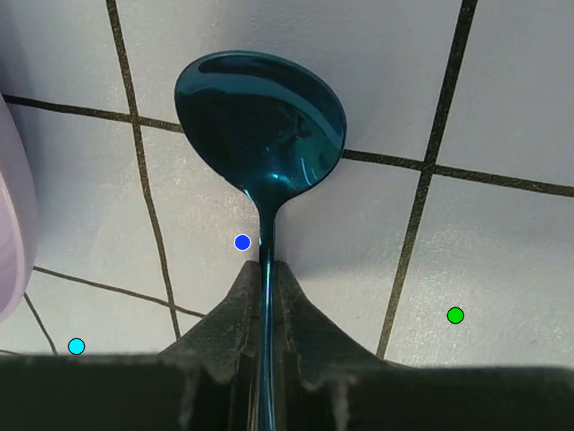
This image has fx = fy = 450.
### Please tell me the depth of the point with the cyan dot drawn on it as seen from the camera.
9 inches

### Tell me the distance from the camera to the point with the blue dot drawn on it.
6 inches

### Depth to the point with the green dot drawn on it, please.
5 inches

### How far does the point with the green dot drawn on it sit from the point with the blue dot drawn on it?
3 inches

